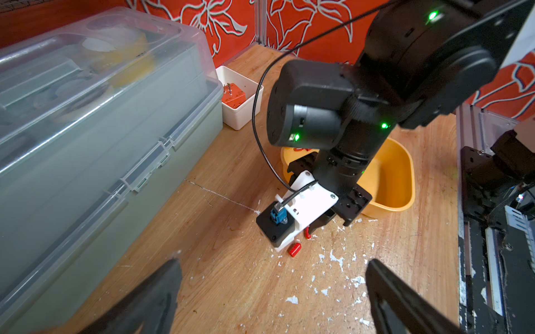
Depth aside, aligning with the storage box at (x=112, y=88) needs a move of 0.185 m left and 0.060 m up.
The side-to-side move that centers the gripper on the small white bin at (x=236, y=117) is 0.077 m left.
Measured from the camera, the small white bin at (x=236, y=117) is 0.429 m away.
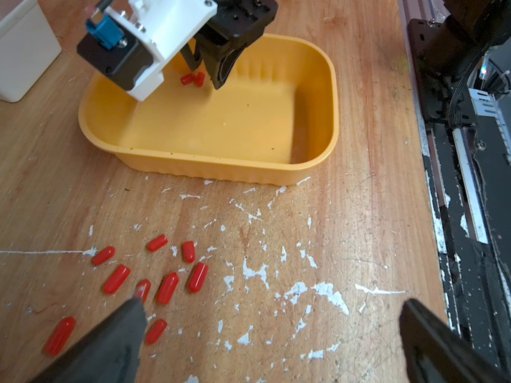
Depth aside, aligning with the small white bin at (x=4, y=63) needs a move of 0.286 m left and 0.052 m up.
Measured from the camera, the small white bin at (x=4, y=63) is 0.279 m away.
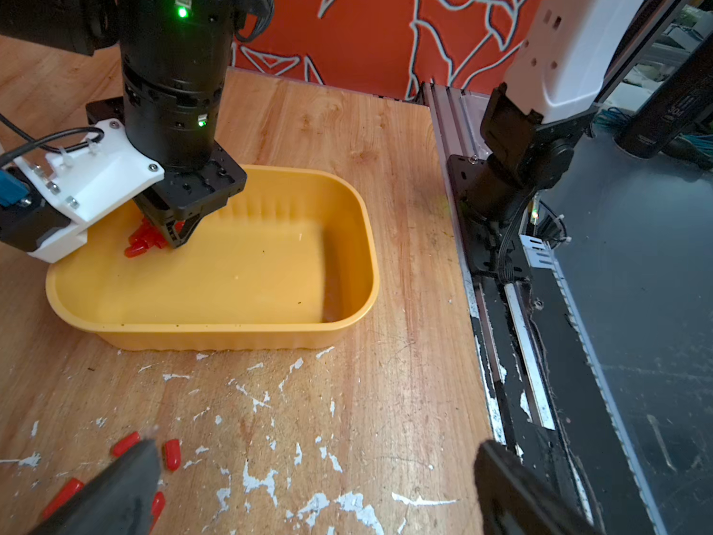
Measured from the camera, the storage box at (x=270, y=279) is 0.321 m away.
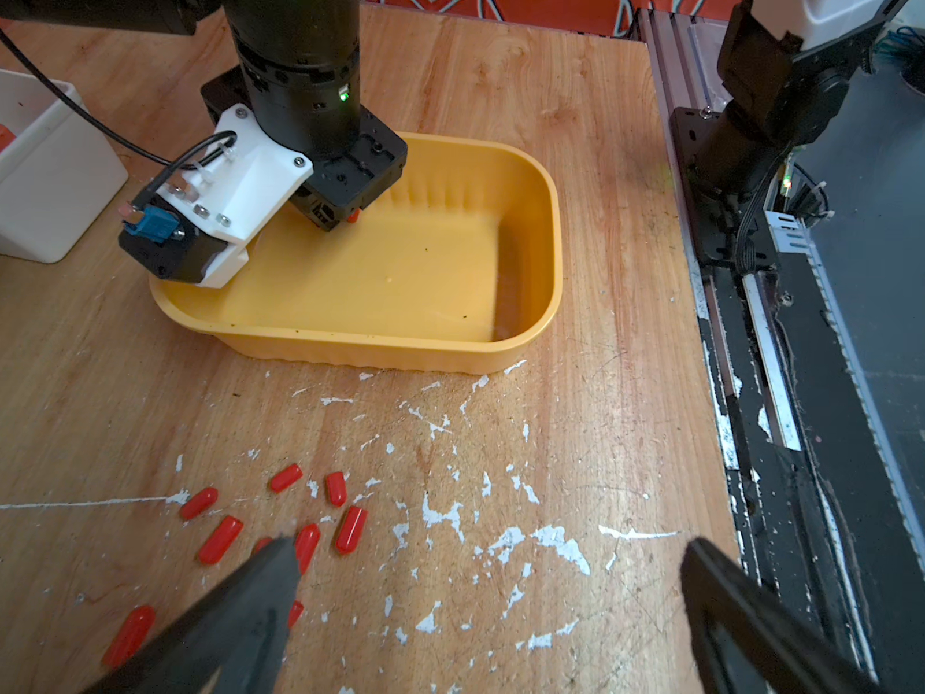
Measured from the camera, the small white bin at (x=32, y=200) is 0.263 m away.
